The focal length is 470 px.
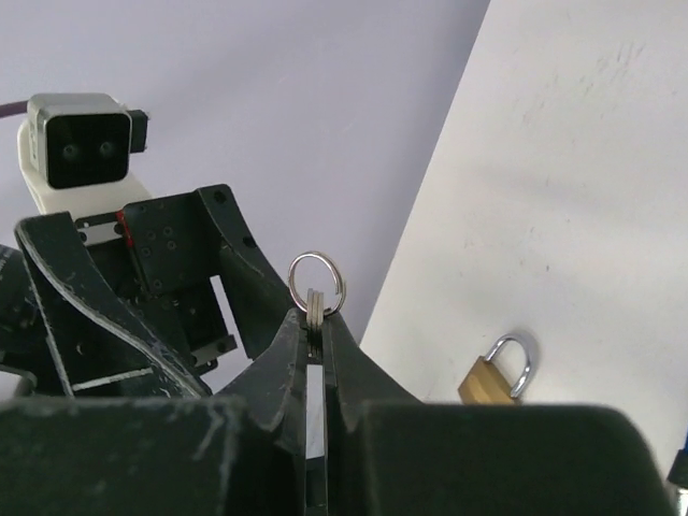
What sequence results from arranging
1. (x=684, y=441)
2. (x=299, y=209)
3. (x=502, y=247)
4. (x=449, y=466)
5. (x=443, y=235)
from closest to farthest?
1. (x=449, y=466)
2. (x=684, y=441)
3. (x=502, y=247)
4. (x=443, y=235)
5. (x=299, y=209)

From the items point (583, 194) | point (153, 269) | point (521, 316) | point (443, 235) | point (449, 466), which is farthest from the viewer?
point (443, 235)

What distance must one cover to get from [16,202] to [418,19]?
62.0cm

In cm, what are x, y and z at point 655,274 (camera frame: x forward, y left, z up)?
(36.0, -23.6, -1.3)

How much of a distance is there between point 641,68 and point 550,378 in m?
0.282

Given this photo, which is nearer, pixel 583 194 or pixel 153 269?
pixel 153 269

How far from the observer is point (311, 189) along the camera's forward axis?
72.1cm

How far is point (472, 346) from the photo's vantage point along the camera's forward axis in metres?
0.526

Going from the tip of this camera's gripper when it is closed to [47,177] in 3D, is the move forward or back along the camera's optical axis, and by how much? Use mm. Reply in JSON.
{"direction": "forward", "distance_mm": 79}

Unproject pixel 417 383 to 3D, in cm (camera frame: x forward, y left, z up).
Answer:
(60.3, -9.4, -16.2)

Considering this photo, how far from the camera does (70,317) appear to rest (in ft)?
0.634

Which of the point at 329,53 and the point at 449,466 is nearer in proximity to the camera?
the point at 449,466

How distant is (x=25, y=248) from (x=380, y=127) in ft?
1.956

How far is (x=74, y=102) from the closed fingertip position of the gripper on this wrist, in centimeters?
18.4

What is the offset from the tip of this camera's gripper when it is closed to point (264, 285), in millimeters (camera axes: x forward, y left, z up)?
(76, 30, 6)

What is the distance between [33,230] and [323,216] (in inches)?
21.89

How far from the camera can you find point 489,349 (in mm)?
500

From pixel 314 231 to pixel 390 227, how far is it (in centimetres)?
13.3

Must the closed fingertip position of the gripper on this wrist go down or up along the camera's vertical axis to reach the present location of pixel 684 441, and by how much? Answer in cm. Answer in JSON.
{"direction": "down", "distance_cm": 10.3}

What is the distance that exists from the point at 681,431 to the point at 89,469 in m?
0.392

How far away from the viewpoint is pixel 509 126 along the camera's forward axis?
553 mm

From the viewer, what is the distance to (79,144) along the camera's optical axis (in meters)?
0.230

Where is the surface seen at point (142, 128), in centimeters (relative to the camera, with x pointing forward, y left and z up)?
(25.8, 11.5, 7.4)

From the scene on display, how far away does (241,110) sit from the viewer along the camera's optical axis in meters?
0.648

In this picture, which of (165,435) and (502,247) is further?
(502,247)

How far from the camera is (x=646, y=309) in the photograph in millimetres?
360

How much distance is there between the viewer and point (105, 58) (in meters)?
0.572
